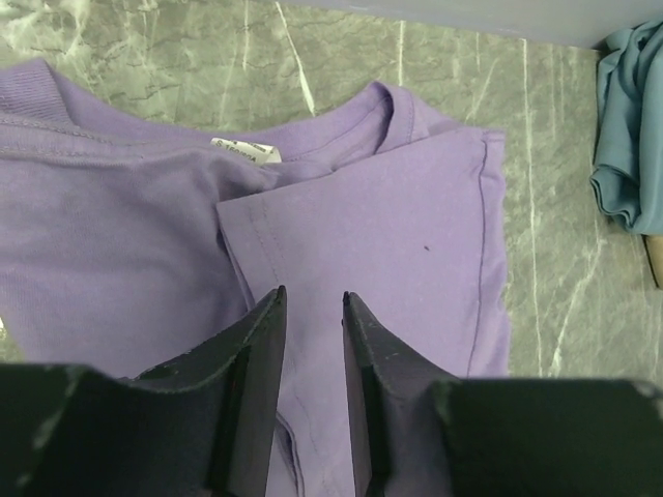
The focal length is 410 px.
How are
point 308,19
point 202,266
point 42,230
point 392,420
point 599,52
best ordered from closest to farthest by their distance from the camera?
point 392,420, point 42,230, point 202,266, point 308,19, point 599,52

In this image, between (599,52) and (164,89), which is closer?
(164,89)

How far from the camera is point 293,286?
19.5 cm

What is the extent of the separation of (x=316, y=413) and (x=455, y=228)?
139 millimetres

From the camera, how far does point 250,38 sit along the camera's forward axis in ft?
0.654

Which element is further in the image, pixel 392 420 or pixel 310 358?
pixel 310 358

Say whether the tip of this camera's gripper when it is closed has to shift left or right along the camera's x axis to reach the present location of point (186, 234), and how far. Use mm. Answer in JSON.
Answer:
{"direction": "left", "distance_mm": 53}

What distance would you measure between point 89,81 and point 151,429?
161mm

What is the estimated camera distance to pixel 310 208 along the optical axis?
7.92 inches

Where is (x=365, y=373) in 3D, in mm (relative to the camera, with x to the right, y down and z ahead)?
(7, 23, 75)

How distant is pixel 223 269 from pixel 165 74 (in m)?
0.089

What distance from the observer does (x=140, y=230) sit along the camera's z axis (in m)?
0.162

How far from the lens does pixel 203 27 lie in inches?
7.32

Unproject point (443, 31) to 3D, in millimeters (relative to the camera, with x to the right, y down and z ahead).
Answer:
(80, -155, 284)

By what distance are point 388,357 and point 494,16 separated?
309 millimetres

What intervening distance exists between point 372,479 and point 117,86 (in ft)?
0.564

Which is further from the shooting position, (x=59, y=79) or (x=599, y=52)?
(x=599, y=52)

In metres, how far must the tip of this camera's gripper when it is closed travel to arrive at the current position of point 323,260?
0.058

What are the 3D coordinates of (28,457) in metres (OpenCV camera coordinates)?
(-0.022, 0.015, 0.029)

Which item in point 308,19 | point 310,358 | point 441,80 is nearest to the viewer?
point 310,358

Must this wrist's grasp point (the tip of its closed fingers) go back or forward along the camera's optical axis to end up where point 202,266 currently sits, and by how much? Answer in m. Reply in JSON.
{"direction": "forward", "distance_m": 0.023}

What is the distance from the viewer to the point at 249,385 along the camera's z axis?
8.2cm

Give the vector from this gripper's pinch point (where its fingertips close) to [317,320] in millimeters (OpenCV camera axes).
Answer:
(0, 17, 53)

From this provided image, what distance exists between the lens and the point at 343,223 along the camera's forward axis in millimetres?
214

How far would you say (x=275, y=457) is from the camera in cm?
18.8

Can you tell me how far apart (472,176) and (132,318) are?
21.0 centimetres

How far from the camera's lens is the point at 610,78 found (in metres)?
0.416
